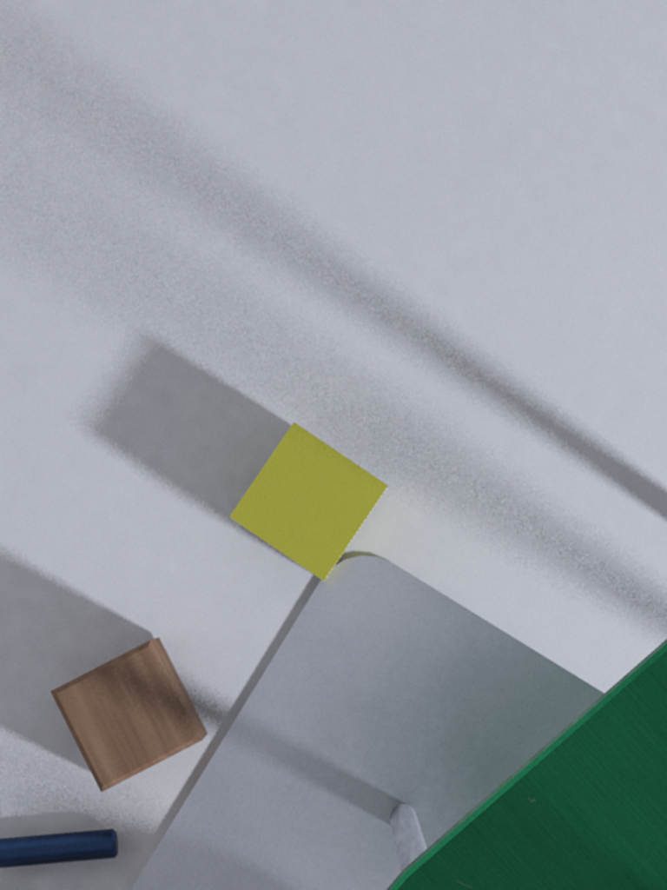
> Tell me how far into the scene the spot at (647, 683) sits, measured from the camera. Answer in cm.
about 45.6 centimeters
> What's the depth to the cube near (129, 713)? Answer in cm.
about 64.3 centimeters
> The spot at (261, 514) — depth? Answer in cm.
about 65.3 centimeters
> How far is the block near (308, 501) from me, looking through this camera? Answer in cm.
about 65.3 centimeters
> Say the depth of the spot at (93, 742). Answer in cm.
about 64.3 centimeters
